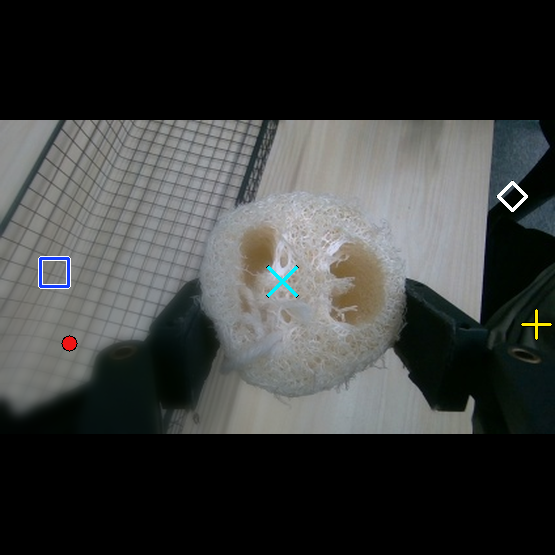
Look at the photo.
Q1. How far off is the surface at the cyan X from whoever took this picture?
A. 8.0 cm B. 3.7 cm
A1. A

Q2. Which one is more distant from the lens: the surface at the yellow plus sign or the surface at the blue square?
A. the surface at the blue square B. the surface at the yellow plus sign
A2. B

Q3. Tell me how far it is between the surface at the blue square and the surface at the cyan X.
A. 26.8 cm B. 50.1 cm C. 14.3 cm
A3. A

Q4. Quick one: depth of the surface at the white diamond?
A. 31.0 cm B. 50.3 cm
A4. B

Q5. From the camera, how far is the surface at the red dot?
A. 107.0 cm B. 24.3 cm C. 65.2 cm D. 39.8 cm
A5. B

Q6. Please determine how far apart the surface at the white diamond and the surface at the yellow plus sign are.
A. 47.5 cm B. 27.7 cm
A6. B

